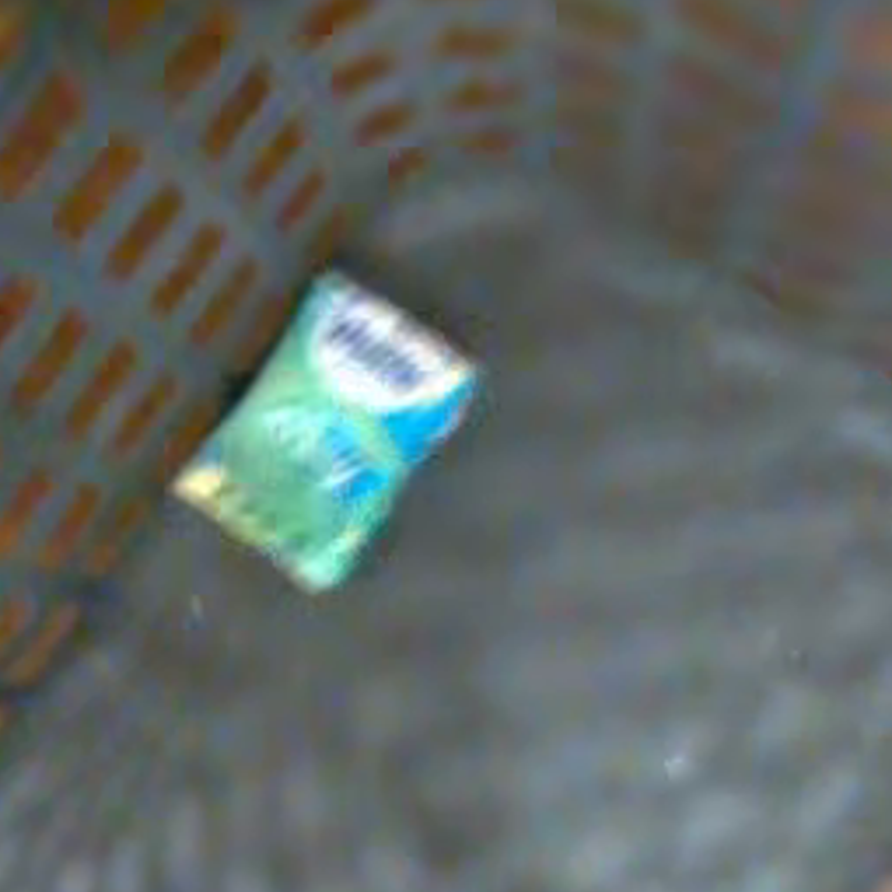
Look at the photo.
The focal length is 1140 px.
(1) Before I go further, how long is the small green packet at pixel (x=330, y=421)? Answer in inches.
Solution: 3.1
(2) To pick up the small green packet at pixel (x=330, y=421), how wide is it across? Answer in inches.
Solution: 2.0
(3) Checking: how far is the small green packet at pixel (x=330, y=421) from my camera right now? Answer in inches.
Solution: 12.1
